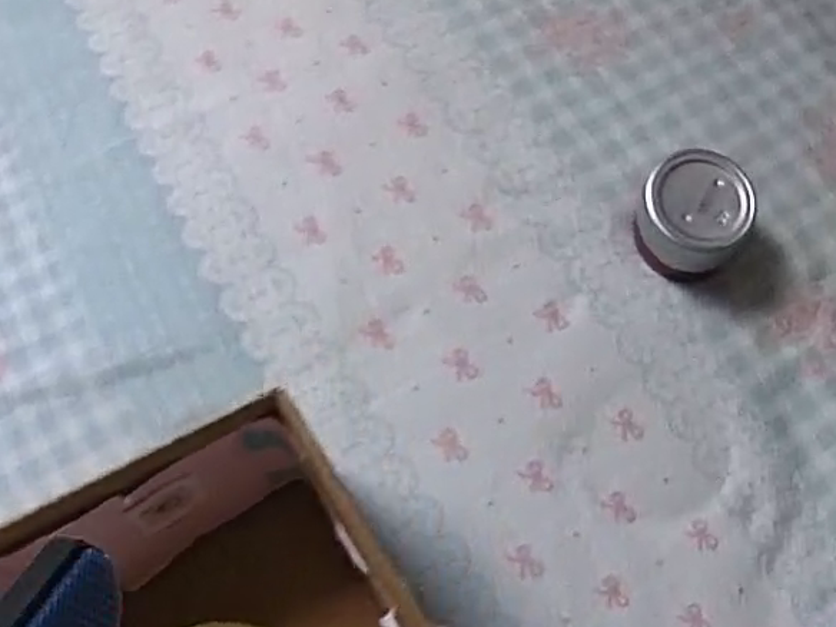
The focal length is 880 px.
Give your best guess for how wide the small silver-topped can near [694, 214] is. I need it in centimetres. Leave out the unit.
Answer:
6.2
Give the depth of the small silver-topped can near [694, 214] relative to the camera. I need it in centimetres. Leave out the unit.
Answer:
39.3
